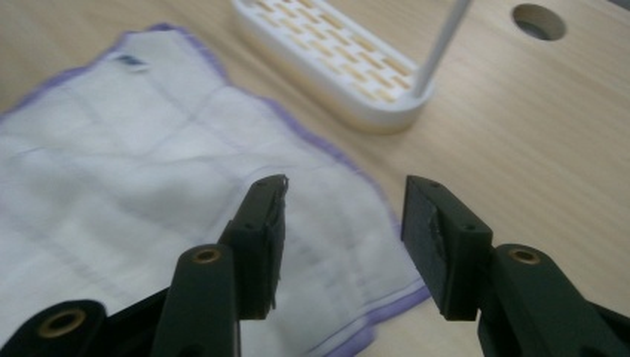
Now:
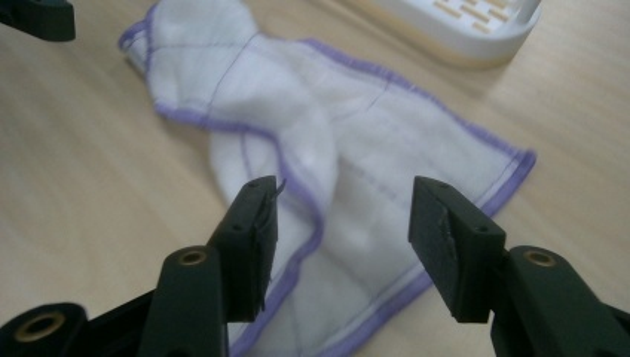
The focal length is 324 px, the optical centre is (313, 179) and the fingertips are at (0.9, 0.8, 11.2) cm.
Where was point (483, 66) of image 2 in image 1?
[385, 132]
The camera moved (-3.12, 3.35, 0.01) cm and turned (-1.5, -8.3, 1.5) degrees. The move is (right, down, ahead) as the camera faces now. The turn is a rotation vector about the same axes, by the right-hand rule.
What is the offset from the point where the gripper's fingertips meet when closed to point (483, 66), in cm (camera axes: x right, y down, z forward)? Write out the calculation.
In image 1: (385, 132)
Lens distortion: small
Without the rotation = (385, 132) rotated by (1.5, 8.3, -1.5) degrees = (435, 118)
Shift in y = 118 - 66 = 52 px
Pixels from centre = 118 - 179 = -61 px
Depth = (focal length · move down - pixels from centre · move ahead) / shift = (324 · 3.35 - (-61) · 0.01) / 52 = (1085.4 - (-0.61)) / 52 = 1086.01 / 52 = 20.9 cm
Right of the camera = (x - centre x) · depth / focal length = (483 - 313) · 20.9 / 324 = 11.0 cm
Down from the camera = (y - centre y) · depth / focal length = (66 - 179) · 20.9 / 324 = -7.3 cm
Offset = (right, down, depth) - fingertips = (11.0, -7.3, 20.9) - (0.9, 0.8, 11.2) = (10.1, -8.1, 9.7) cm
Is that point where the fingertips would close? no
